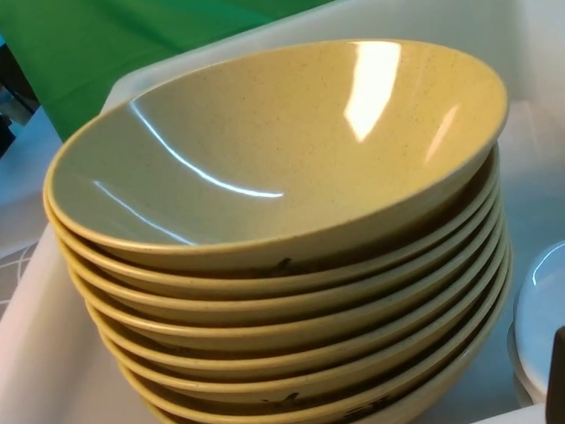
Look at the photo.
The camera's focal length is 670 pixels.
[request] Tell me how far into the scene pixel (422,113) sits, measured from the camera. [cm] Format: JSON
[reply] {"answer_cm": 37.7}
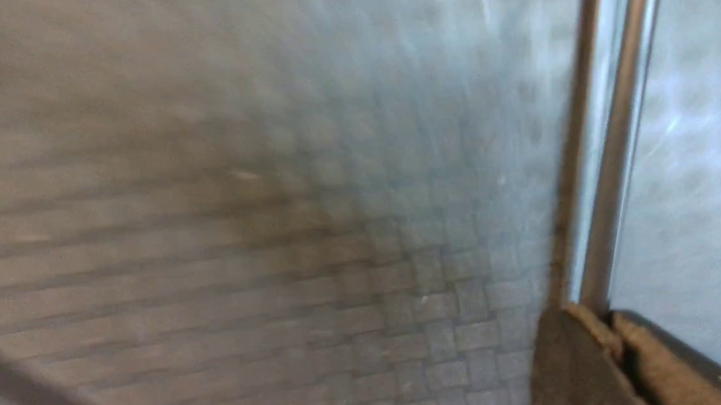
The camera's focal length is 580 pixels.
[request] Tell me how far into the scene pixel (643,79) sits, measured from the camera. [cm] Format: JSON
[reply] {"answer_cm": 14.9}
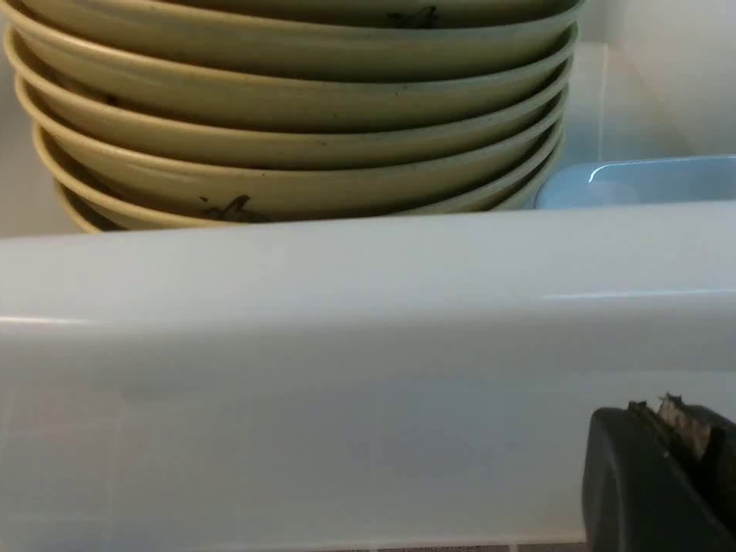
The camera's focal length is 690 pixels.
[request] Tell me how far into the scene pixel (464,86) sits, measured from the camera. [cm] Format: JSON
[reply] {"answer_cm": 19.3}
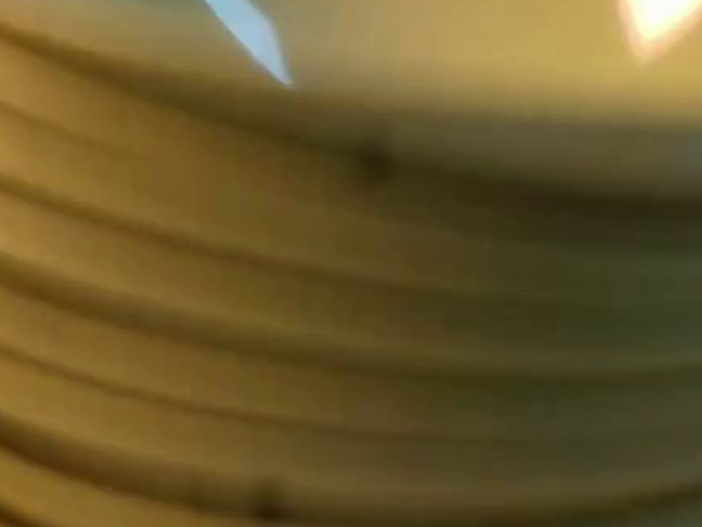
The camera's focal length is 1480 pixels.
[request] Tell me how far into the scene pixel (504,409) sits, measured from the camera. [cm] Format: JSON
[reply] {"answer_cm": 21.5}
